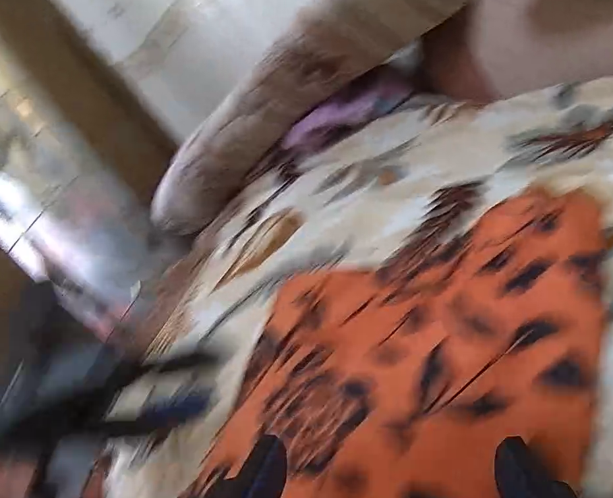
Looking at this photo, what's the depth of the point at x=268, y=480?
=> The camera is 0.095 meters from the point at x=268, y=480.
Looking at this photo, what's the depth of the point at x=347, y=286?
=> The camera is 0.281 meters from the point at x=347, y=286.
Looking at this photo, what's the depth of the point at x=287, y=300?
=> The camera is 0.304 meters from the point at x=287, y=300.
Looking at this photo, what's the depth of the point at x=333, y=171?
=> The camera is 0.594 meters from the point at x=333, y=171.
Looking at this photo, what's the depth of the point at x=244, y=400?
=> The camera is 0.253 meters from the point at x=244, y=400.
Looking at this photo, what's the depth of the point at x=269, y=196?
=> The camera is 0.711 meters from the point at x=269, y=196.
